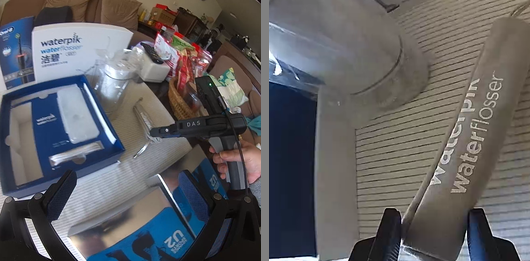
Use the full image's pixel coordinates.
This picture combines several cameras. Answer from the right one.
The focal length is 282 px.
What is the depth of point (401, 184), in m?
0.161
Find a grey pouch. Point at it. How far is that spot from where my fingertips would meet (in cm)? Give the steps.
Where the fingertips would meet: at (434, 222), depth ≈ 12.9 cm
Grey pouch: at (470, 144), depth ≈ 11.3 cm
Forward = object depth - fingertip depth = 11.3 - 12.9 = -1.6 cm
Right of the fingertips ≈ 1.5 cm
Down from the fingertips ≈ -3.7 cm
Distance = sqrt(forward^2 + right^2 + down^2) = sqrt((-1.6)^2 + 1.5^2 + (-3.7)^2) = 4.3 cm
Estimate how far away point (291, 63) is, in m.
0.108
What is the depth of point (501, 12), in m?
0.149
